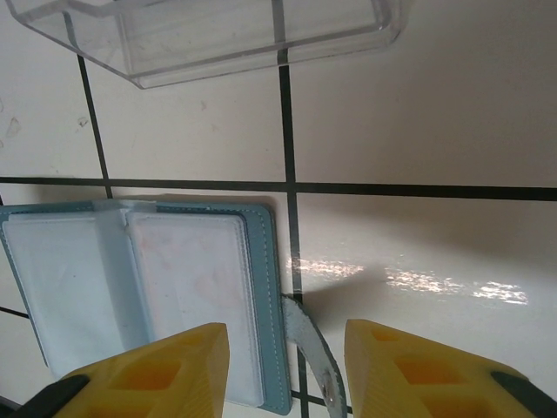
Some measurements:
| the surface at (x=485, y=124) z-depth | 10.0 centimetres |
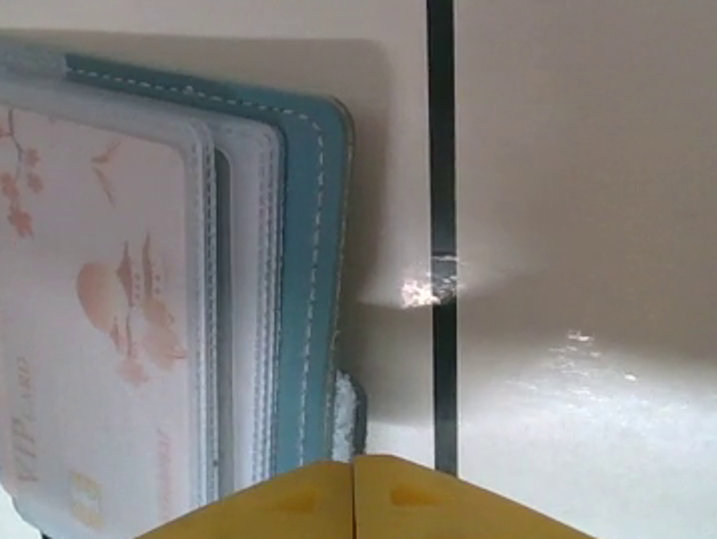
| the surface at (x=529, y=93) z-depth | 10.7 centimetres |
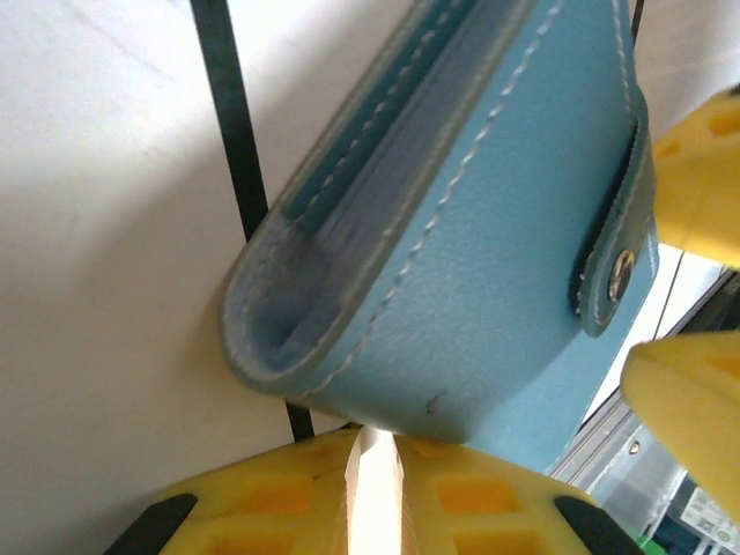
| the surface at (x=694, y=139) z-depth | 10.6 centimetres |
